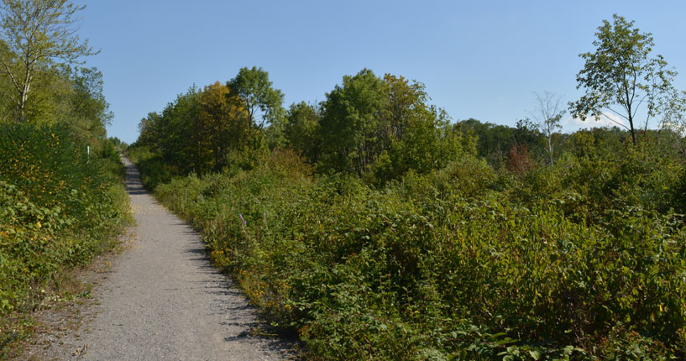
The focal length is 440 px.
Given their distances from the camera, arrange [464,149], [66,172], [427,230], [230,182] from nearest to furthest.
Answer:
[427,230], [66,172], [230,182], [464,149]

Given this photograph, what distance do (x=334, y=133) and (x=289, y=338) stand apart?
3386cm

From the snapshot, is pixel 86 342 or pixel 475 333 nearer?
pixel 475 333

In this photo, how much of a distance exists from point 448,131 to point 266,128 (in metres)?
16.9

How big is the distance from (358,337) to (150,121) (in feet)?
204

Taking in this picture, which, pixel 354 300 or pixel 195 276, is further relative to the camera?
pixel 195 276

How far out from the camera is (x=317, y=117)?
5825 cm

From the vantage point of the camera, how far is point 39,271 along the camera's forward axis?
581 centimetres

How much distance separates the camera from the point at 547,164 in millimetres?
15609

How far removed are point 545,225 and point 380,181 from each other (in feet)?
65.3

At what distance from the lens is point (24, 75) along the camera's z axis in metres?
23.8

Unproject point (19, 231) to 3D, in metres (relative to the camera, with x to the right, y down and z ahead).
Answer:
(-3.84, 0.60, 5.14)

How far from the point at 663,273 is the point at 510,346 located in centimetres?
145

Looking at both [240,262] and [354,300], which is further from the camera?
[240,262]

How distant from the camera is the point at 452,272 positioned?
5.35m

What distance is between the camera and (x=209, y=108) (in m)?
35.9

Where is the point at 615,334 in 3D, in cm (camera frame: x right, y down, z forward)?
(227, 129, 368)

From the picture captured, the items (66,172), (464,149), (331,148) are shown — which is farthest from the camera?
(331,148)

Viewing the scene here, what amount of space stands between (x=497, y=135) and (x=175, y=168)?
5937 centimetres

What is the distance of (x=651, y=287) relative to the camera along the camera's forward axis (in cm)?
379

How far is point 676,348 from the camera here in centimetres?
346

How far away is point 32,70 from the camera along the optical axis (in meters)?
22.6

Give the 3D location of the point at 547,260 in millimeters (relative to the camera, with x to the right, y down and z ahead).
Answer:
(2109, 826, 4538)
